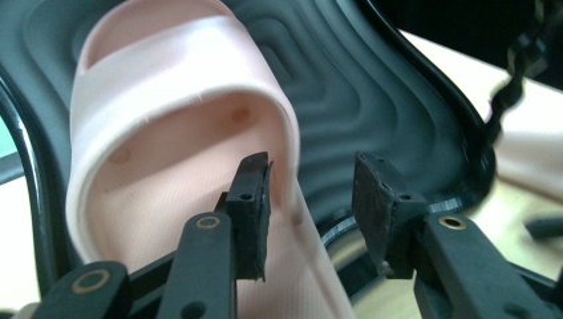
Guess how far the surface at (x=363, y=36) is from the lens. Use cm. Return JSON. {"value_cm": 23.7}
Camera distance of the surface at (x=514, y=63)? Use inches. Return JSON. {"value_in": 6.2}
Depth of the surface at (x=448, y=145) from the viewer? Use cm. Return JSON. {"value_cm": 19.9}
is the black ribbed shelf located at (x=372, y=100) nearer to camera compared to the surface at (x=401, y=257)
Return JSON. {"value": false}
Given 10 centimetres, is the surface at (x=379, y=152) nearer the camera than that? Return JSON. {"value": false}
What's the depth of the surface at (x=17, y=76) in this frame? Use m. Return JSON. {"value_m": 0.173}
